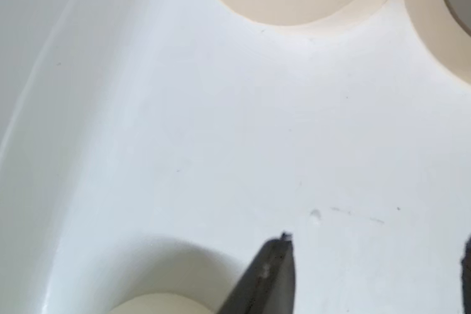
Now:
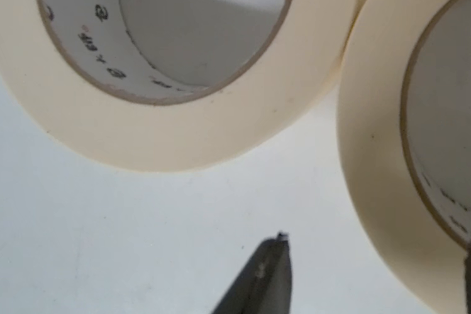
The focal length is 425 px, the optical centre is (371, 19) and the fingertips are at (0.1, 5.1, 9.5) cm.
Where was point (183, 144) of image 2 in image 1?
[306, 7]
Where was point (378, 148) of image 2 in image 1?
out of view
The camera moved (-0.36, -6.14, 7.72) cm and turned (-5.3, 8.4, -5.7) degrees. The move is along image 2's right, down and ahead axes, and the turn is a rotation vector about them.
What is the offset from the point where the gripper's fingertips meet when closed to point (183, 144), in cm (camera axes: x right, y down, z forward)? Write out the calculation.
Same point in image 1: (306, 7)
Lens distortion: small
With the camera's turn undone = (306, 7) rotated by (5.3, -8.4, 5.7) degrees = (243, -44)
Shift in y = -44 - 144 = -188 px
Pixels from centre = -44 - 19 = -63 px
Depth = (focal length * move down - pixels from centre * move ahead) / shift = (425 * (-6.14) - (-63) * 7.72) / (-188) = (-2609.5 - (-486.36)) / (-188) = -2123.14 / (-188) = 11.3 cm
Right of the camera ≈ -5.0 cm
Down from the camera ≈ 3.1 cm
Offset = (right, down, depth) - fingertips = (-5.0, 3.1, 11.3) - (0.1, 5.1, 9.5) = (-5.1, -2.0, 1.8) cm
Is that point where the fingertips would close? no
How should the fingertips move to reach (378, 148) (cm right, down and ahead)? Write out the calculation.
Same point in image 1: out of view, so can't triangulate
Estimated depth ≈ 11.8 cm
Right of the camera ≈ 0.2 cm
Down from the camera ≈ 3.3 cm
Offset = (right, down, depth) - fingertips = (0.2, 3.3, 11.8) - (0.1, 5.1, 9.5) = (0.1, -1.8, 2.3) cm
Is that point where the fingertips would close? no
